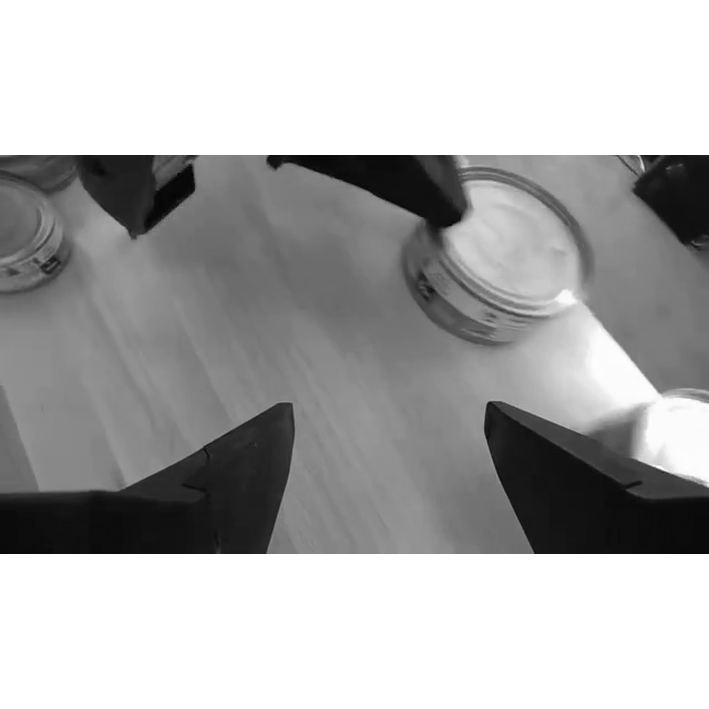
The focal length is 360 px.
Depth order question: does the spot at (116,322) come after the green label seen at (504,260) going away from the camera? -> yep
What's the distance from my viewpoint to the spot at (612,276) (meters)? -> 1.829
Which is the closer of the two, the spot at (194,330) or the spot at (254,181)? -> spot at (194,330)
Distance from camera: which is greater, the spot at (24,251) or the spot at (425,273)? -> spot at (24,251)
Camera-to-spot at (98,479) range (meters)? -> 0.239
